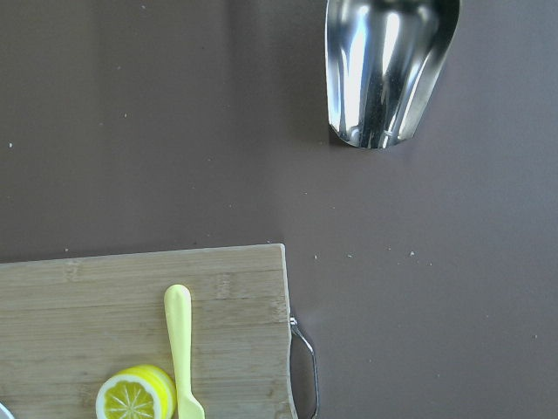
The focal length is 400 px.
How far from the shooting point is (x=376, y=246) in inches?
13.58

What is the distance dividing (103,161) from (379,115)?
0.246m

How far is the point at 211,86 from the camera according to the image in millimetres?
353

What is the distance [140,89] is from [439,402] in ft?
1.238

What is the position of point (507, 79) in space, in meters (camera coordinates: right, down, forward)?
(0.187, -0.105, 0.330)

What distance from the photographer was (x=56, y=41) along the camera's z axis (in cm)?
36.5

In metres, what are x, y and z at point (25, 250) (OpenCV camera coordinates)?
(-0.237, 0.039, 0.374)

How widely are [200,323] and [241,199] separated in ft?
0.366

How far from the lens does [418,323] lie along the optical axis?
0.344 metres

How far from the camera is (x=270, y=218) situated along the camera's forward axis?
352mm

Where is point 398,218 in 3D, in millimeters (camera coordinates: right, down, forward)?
(100, 9, 342)

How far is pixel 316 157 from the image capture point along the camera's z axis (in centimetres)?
34.7

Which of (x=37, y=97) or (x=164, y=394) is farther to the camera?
(x=37, y=97)

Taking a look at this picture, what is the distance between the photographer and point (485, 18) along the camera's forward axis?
329 millimetres

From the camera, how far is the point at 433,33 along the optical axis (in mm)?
308

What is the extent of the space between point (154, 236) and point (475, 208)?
0.278 meters

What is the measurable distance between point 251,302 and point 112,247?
0.452ft

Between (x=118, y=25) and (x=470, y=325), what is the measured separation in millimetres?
402

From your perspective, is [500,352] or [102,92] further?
[102,92]

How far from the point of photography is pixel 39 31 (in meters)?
0.366
